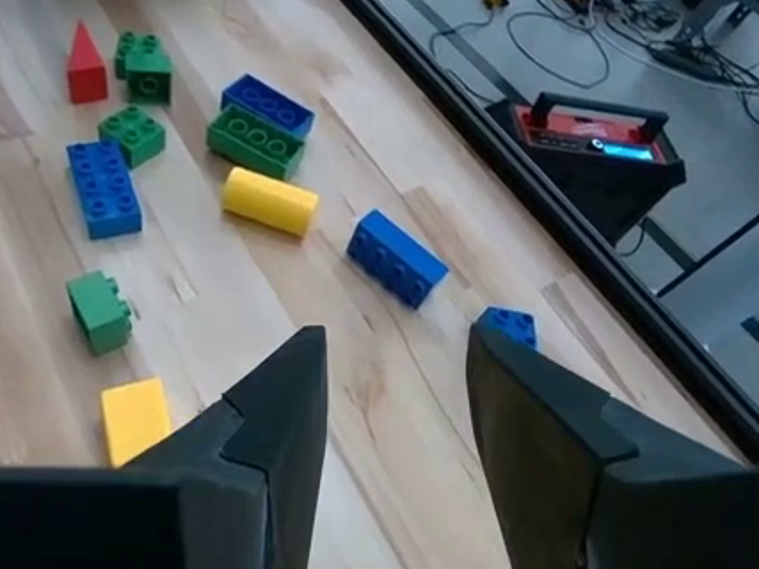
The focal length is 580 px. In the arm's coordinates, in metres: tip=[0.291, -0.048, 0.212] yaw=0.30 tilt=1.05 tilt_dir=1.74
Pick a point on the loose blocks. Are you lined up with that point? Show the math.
Loose blocks: pixel (260, 198)
Where the gripper would land if it went straight down: below the picture
Gap right in the picture ≈ -0.022 m
Gap up in the picture ≈ 0.212 m
Picture right, in the arm's axes = (cos(yaw), sin(yaw)) = (cos(0.30), sin(0.30)) = (0.955, 0.296)
Picture up, in the arm's axes = (-sin(yaw), cos(yaw)) = (-0.296, 0.955)
Move = gap right × picture right + gap up × picture up = -0.022 × (0.955, 0.296) + 0.212 × (-0.296, 0.955) = (-0.084, 0.196) m
New position = tip + move = (0.291, -0.048) + (-0.084, 0.196) = (0.207, 0.148) m
Distance to move = √((-0.084)² + 0.196²) = 0.213 m
Lined up (within 0.02 m)? 0.213 ≥ 0.02, so no
